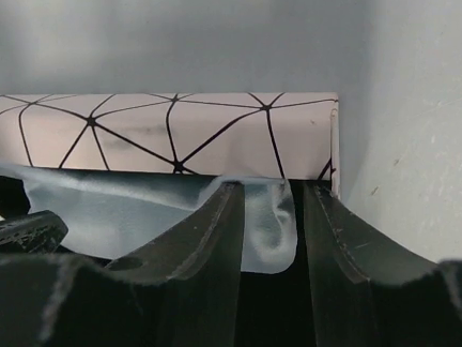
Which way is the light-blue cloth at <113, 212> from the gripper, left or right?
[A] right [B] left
B
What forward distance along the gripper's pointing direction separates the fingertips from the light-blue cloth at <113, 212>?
0.6 cm
